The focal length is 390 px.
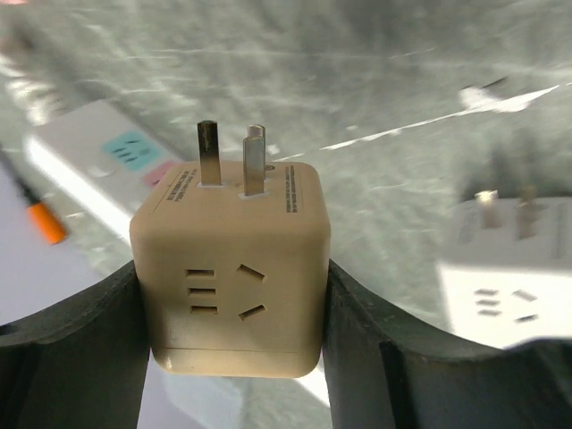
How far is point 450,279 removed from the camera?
7.21 inches

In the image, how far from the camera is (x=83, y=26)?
0.939 ft

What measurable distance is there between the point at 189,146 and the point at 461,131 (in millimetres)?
197

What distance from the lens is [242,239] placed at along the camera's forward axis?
10.3 cm

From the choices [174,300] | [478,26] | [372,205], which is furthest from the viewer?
[372,205]

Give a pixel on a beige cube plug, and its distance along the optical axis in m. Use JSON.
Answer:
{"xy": [227, 240], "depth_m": 0.103}

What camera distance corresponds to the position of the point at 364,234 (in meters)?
0.27

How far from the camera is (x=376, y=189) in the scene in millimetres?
243

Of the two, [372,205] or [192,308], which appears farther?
[372,205]

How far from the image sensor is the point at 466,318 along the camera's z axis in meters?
0.19

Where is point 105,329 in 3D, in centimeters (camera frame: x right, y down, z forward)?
(-4.3, 2.7, 8.8)

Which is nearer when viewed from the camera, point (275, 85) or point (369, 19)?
point (369, 19)

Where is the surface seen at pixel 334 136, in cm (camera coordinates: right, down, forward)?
(2.9, -4.7, 23.6)

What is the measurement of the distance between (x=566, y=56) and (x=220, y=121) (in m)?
0.20

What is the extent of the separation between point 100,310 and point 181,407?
25.16 inches

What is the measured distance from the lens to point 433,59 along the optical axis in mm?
186

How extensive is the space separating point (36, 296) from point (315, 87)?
52.1 centimetres

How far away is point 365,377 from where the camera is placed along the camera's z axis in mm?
83
